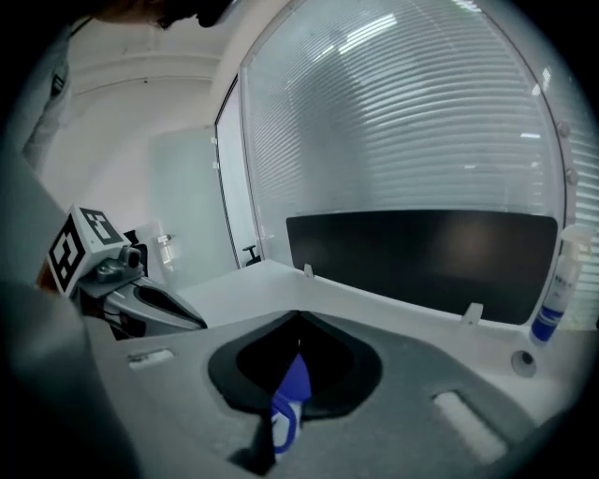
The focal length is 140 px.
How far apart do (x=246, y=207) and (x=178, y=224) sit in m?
0.743

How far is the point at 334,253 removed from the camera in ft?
1.315

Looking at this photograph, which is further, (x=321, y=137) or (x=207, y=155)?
(x=207, y=155)

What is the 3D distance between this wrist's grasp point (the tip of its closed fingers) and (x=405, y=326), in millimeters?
277

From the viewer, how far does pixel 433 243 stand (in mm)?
204

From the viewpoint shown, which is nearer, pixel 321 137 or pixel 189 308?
pixel 189 308

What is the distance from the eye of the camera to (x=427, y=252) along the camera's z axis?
217 mm

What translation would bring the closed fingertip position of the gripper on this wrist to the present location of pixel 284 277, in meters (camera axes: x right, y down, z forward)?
(-0.065, 0.099, 0.444)

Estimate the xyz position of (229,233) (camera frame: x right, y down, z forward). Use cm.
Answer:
(-78.0, -6.4, 142.5)

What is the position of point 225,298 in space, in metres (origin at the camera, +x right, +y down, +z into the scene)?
(-0.267, 0.207, 0.434)

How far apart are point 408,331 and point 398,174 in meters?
0.330

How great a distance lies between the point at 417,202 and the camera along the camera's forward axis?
9.66 inches

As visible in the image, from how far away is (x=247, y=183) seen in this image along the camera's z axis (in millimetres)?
767

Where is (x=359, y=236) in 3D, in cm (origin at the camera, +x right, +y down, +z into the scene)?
(13.8, -0.8, 32.5)

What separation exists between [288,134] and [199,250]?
4.654 feet

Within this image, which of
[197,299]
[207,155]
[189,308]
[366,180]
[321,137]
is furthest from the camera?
[207,155]

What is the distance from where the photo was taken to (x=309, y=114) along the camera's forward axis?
0.381 metres

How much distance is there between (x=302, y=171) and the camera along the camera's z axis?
1.552ft

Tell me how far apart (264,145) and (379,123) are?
0.535m

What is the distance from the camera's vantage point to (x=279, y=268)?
2.132 feet

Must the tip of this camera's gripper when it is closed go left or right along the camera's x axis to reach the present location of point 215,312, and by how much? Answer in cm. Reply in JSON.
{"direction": "left", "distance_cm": 25.3}

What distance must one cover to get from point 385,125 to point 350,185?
0.569 feet

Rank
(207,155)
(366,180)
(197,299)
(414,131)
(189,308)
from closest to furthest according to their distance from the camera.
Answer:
(189,308)
(414,131)
(366,180)
(197,299)
(207,155)

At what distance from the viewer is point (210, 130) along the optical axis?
115.4 centimetres

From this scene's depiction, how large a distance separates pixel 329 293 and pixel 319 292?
0.033 metres

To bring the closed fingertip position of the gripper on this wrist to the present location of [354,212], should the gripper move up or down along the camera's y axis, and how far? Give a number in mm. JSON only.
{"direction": "up", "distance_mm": 116}

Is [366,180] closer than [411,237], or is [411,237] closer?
[411,237]
